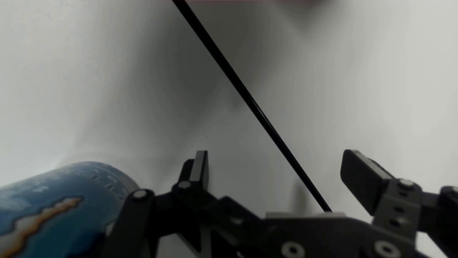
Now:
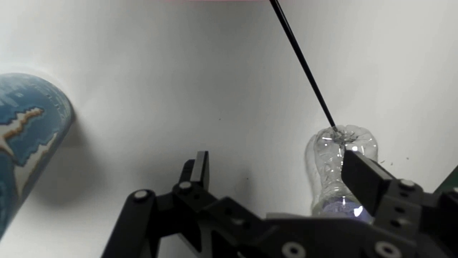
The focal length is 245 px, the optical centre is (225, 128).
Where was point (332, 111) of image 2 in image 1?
[329, 197]
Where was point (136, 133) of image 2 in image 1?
out of view
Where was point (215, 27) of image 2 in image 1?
[125, 84]
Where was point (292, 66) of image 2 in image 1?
[253, 134]
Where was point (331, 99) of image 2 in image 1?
[324, 180]
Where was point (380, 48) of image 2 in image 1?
[388, 106]
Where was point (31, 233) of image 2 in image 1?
out of view
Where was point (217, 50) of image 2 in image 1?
[129, 115]
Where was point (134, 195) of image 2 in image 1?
on the gripper
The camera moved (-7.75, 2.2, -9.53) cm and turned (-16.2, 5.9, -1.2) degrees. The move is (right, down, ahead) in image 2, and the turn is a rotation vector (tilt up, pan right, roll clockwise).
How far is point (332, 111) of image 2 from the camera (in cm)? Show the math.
Same point in image 1: (329, 197)
Lens distortion: small
Without the rotation = (329, 197) rotated by (16.2, -5.9, 1.2) degrees = (296, 127)
Shift in x = 296 − 332 = -36 px
Pixels from centre = 296 − 225 = 71 px
Depth = (focal length × move right − pixels from centre × move ahead) ÷ shift = (245 × (-7.75) − 71 × (-9.53)) ÷ (-36) = (-1898.75 − (-676.63)) ÷ (-36) = -1222.12 ÷ (-36) = 33.9 cm
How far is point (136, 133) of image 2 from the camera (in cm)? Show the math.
Same point in image 1: out of view, so can't triangulate
Depth by eye ≈ 24.3 cm
